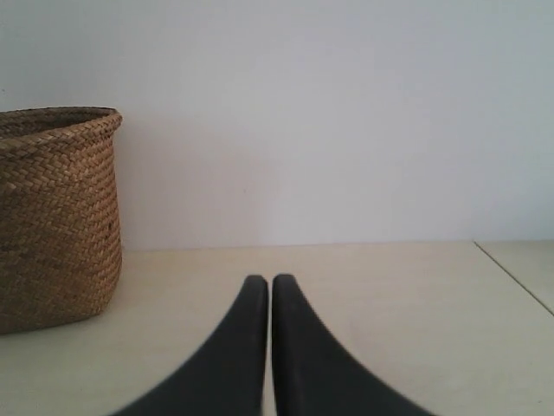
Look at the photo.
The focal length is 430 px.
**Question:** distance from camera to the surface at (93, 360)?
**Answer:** 46.4 cm

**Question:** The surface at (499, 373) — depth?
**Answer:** 43.2 cm

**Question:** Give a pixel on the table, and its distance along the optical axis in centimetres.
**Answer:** (517, 269), 62.5 cm

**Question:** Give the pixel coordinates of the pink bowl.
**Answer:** I can't see the pink bowl here.

